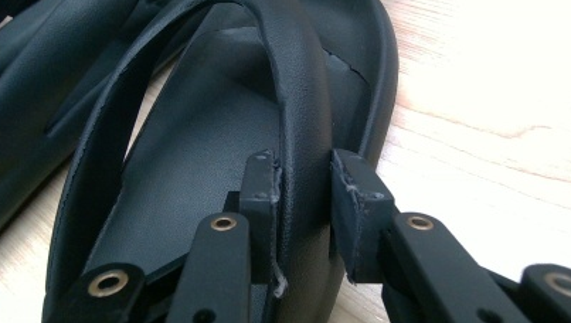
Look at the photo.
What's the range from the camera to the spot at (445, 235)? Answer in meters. 0.065
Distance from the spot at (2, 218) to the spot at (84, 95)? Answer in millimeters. 84
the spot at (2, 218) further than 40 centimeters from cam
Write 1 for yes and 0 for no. 0
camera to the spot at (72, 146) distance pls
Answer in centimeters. 18.8
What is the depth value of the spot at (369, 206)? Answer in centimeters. 7.0
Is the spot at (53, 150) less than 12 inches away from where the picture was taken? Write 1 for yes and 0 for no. 1
